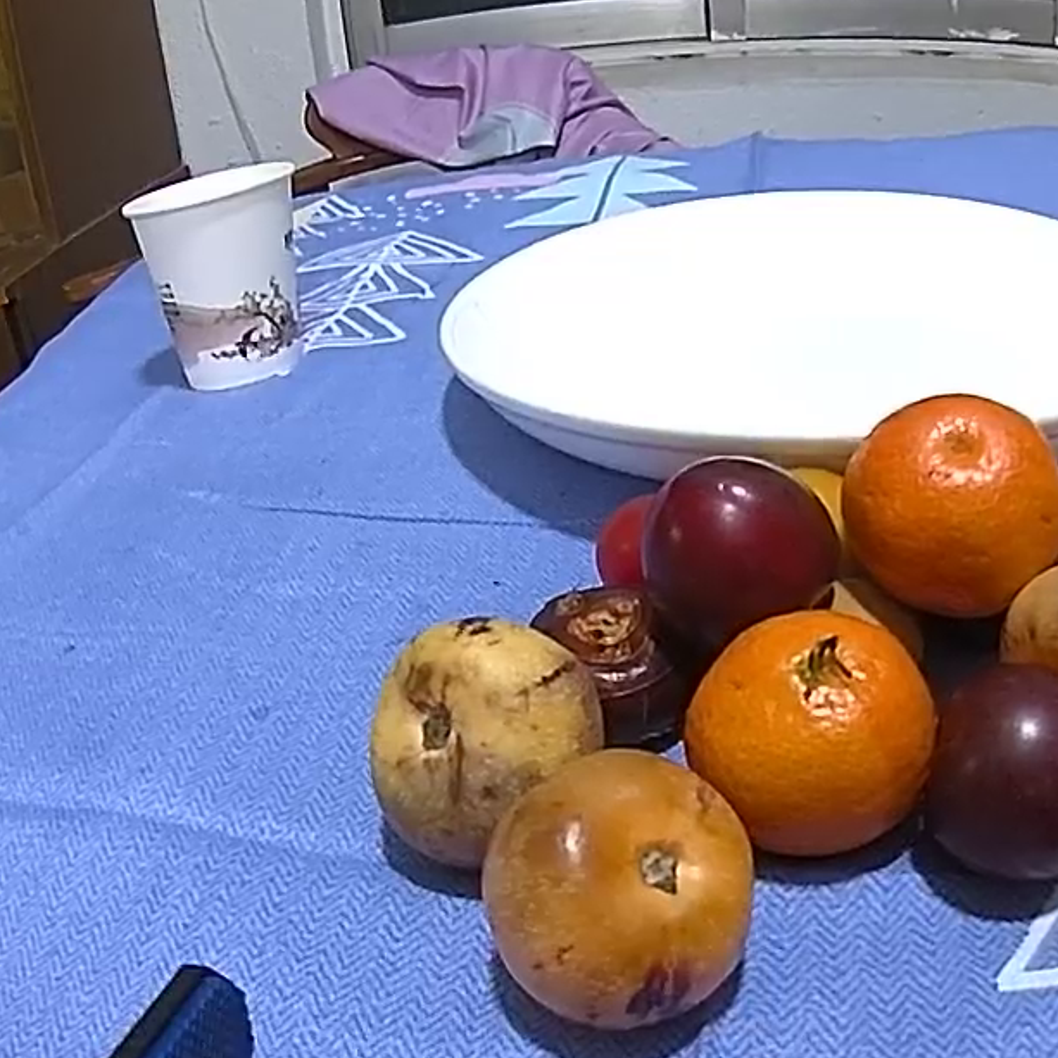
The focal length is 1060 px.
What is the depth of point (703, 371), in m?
0.360
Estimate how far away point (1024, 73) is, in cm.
130.5
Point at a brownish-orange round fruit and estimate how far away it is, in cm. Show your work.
Pixel: (818, 724)
Opposite edges: (737, 637), (897, 823)
Size in pixels = √((897 − 737)² + (823 − 637)²) = 245 px
Actual size ≈ 4.4 cm
Distance from the camera = focal length × actual size / size in pixels = 1060 × 4.4 / 245 = 19.0 cm
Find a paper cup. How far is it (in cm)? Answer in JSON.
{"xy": [214, 233], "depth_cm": 35.7}
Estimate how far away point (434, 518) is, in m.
0.303
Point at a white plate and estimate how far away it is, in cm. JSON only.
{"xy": [646, 342], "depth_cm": 38.4}
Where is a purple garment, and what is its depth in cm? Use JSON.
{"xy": [492, 100], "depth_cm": 107.4}
